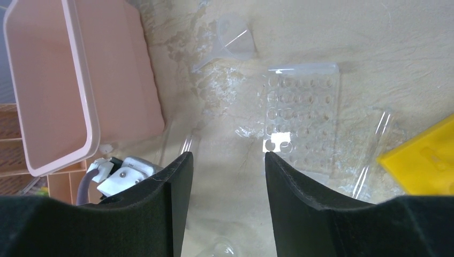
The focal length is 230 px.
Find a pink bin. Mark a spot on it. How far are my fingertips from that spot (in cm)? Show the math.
Where the fingertips would meet: pixel (228, 156), depth ≈ 15.0 cm
Pink bin: pixel (87, 100), depth ≈ 27.9 cm
Ahead = object depth - fingertip depth = 27.9 - 15.0 = 12.9 cm
Right of the fingertips ≈ -17.3 cm
Down from the fingertips ≈ -5.4 cm
Total distance = √(ahead² + right² + down²) = √(12.9² + (-17.3)² + (-5.4)²) = 22.2 cm
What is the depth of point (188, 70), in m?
0.382
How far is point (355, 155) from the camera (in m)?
0.262
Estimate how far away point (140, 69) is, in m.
0.390
